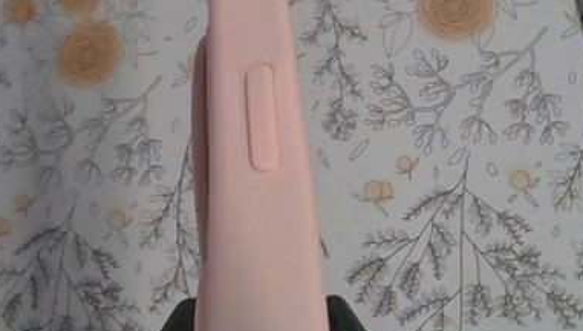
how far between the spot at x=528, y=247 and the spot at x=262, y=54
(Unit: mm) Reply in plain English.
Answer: Somewhere around 264 mm.
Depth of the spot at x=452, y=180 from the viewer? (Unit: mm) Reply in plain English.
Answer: 331 mm or so.
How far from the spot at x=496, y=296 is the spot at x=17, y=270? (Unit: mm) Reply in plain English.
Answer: About 240 mm, straight-line.
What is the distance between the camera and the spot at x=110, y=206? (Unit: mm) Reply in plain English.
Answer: It's 348 mm away.
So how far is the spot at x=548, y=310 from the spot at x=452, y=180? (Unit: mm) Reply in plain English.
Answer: It comes to 71 mm.
